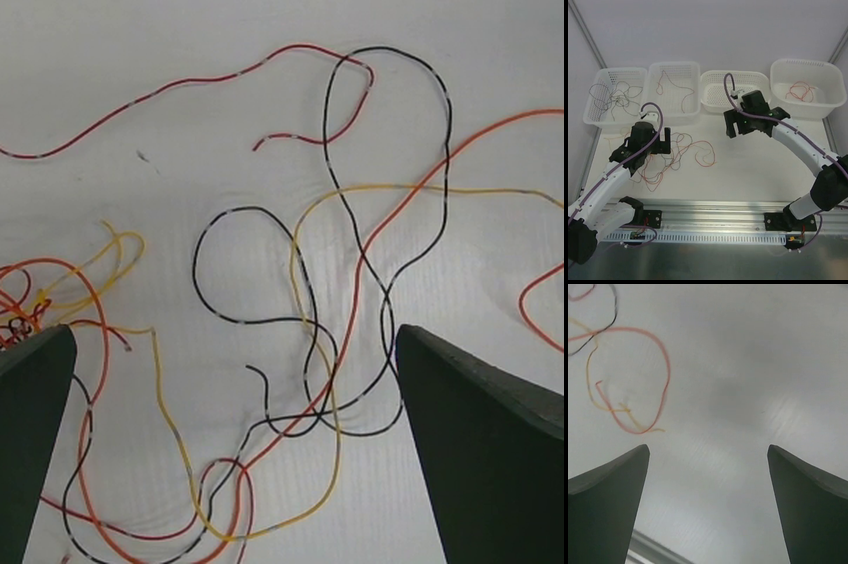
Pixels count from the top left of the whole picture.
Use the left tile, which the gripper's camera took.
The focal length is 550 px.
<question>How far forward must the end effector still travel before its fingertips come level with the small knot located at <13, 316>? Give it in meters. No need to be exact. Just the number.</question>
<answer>0.08</answer>
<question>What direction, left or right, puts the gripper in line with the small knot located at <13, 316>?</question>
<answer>left</answer>
